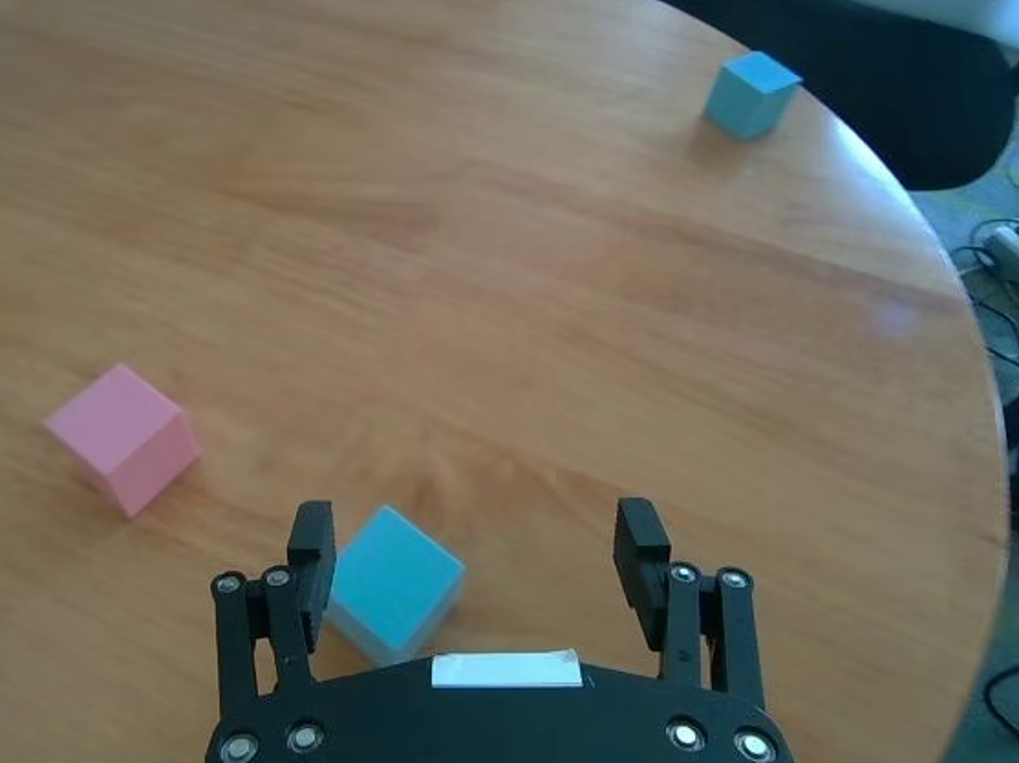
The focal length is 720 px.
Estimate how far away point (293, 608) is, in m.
0.136
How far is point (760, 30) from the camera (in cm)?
113.3
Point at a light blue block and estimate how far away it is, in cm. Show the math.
Location: (392, 580)
Edges: (349, 641), (429, 536)
Apparent span = sqrt((429 - 349)^2 + (641 - 536)^2) = 132 px
Real span ≈ 3.8 cm
Distance from the camera = focal length * real span / apparent span = 720 * 3.8 / 132 = 20.7 cm
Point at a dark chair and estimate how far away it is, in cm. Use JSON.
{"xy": [880, 66], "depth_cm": 107.9}
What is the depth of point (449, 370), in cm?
28.1
